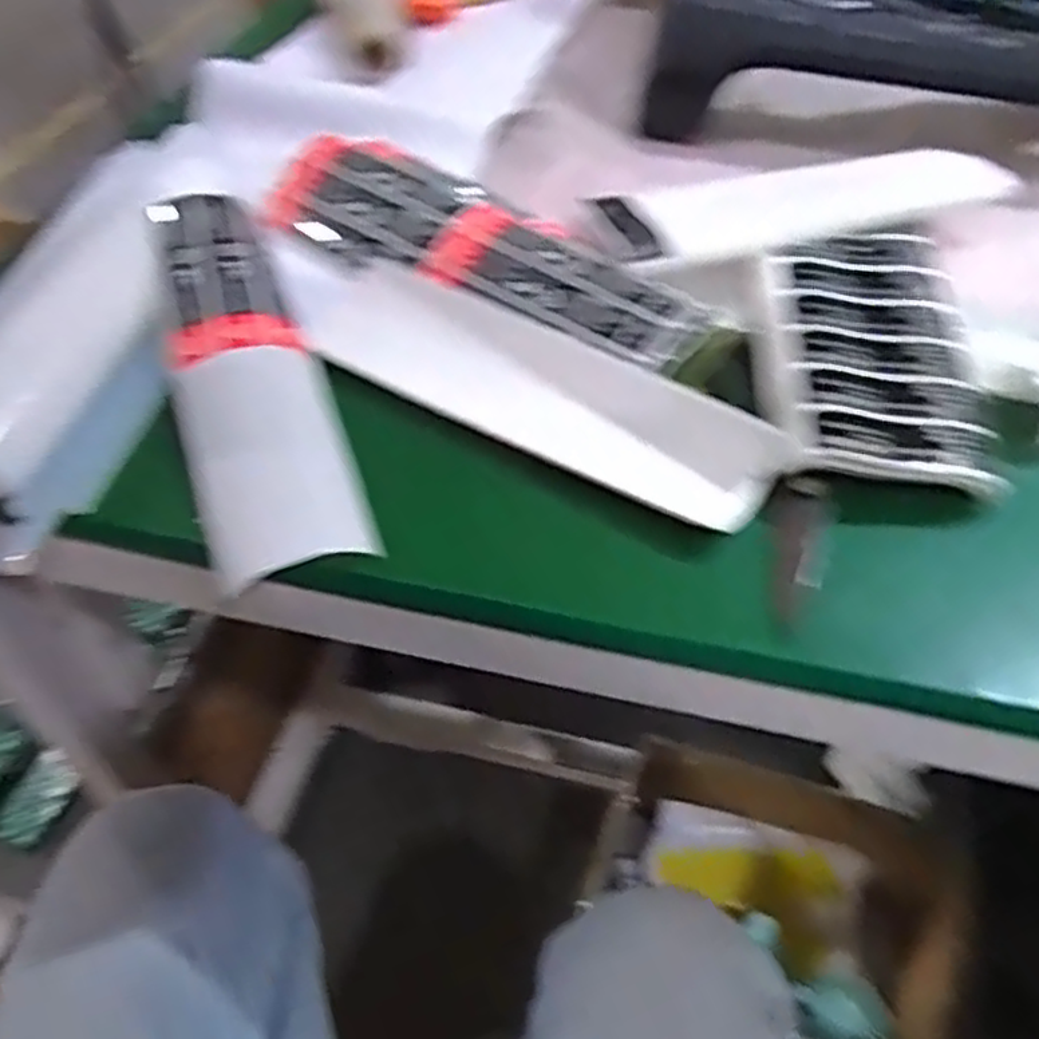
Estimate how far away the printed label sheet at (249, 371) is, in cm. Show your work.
Opposite edges: (187, 193), (298, 565)
Physical size ≈ 19.7 cm
Size in the image = √((298 − 187)² + (565 − 193)²) = 388 px
Focal length ≈ 920 px
Distance = focal length × physical size ÷ size in the image = 920 × 19.7 ÷ 388 = 46.7 cm
